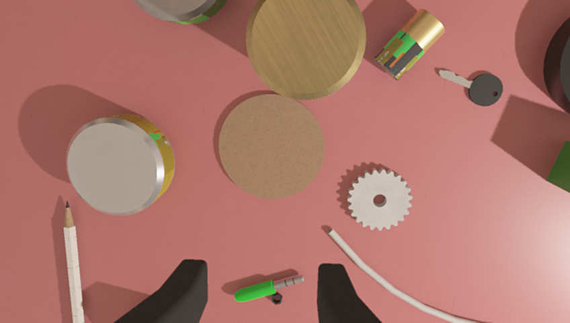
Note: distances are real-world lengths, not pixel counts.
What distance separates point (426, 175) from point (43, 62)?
1.144 feet

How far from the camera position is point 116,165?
1.120 ft

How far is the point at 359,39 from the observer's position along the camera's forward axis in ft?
0.72

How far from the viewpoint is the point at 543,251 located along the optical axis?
0.36 m

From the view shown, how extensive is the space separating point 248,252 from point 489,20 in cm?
28.4

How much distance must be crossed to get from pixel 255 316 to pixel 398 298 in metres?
0.14

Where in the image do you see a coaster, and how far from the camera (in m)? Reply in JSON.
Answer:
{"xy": [271, 146], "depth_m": 0.359}

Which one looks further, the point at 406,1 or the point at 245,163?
the point at 245,163

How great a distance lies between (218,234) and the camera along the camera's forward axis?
0.39 metres

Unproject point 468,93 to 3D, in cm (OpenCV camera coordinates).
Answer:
(15.0, -5.5, 33.7)

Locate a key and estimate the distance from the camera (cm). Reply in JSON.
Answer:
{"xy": [478, 87], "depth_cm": 33.4}

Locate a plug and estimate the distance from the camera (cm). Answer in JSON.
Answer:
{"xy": [265, 289], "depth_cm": 38.2}

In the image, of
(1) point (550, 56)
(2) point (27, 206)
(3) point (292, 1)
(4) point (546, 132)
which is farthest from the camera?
(2) point (27, 206)

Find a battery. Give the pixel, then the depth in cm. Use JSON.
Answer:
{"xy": [409, 44], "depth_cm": 30.9}

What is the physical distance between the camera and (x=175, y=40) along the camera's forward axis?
0.35 metres

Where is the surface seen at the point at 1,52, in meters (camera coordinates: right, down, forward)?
(-0.250, -0.095, 0.363)

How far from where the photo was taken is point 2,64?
0.36 meters

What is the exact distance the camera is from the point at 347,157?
1.180 feet

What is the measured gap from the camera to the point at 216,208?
1.249 feet

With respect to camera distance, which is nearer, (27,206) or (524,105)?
(524,105)

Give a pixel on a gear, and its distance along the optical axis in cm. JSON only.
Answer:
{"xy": [374, 188], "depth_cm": 35.6}

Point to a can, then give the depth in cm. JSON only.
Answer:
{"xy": [306, 45], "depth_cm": 22.3}

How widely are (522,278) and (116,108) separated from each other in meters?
0.39
